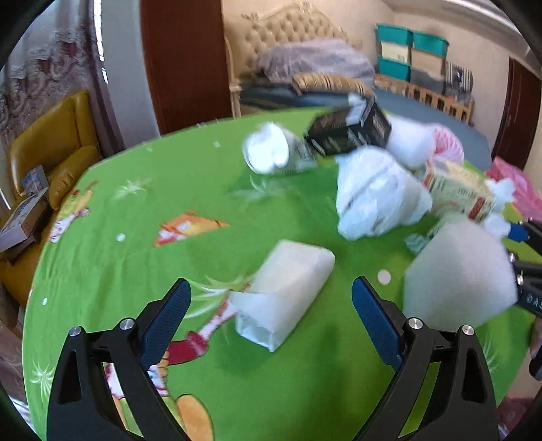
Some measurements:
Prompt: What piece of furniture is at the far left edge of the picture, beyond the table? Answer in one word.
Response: Armchair

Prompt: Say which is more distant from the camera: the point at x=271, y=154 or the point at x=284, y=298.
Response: the point at x=271, y=154

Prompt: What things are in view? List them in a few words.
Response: Table with green floral cloth, crumpled white items, yellow chair, bed, teal boxes

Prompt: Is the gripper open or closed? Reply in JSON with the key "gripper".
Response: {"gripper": "open"}

